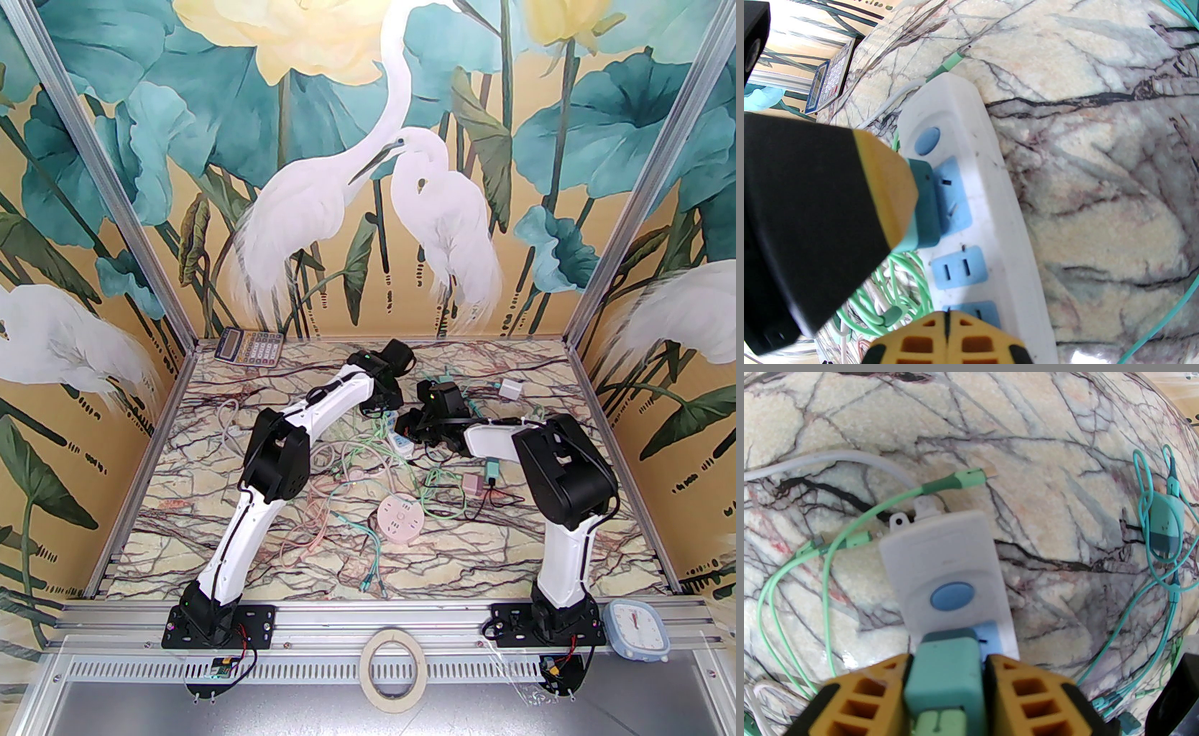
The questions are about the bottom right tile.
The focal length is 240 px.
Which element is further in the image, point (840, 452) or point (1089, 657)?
point (1089, 657)

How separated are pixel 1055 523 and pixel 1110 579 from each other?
70mm

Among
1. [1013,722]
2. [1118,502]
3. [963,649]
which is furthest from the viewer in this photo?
[1118,502]

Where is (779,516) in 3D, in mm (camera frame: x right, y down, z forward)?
(-111, -20, 122)

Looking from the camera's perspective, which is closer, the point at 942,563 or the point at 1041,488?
the point at 942,563

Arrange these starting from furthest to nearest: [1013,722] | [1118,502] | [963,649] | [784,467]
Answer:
[1118,502]
[784,467]
[963,649]
[1013,722]

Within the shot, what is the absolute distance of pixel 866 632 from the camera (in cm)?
13.4

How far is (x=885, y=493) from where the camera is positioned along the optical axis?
0.13 meters

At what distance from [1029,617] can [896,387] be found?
0.17m

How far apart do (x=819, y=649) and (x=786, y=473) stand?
0.12 metres

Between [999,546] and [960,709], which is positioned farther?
[999,546]

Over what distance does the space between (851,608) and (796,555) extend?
0.05 meters

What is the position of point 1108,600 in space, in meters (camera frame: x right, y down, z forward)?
(0.123, 0.041, 0.150)

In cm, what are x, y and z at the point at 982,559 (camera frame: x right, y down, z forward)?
(1.4, 0.5, 10.5)

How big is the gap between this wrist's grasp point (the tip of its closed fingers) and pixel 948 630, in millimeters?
18

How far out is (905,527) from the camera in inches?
4.12

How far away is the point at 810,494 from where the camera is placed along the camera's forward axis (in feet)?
0.40

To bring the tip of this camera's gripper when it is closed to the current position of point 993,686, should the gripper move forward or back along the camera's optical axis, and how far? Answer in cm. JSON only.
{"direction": "back", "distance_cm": 2.3}

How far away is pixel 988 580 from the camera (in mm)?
107

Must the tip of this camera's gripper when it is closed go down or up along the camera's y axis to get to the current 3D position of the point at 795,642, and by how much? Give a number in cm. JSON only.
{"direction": "down", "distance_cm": 2.2}

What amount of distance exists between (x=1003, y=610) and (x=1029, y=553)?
1.80 inches

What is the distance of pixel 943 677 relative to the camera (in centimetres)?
6.8

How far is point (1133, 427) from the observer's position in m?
0.14

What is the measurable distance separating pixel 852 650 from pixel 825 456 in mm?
124

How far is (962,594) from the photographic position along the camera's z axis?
0.11m

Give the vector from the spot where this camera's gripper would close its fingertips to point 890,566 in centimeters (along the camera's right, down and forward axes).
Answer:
(-2.2, -3.7, 1.1)

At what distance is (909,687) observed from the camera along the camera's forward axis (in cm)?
6.3
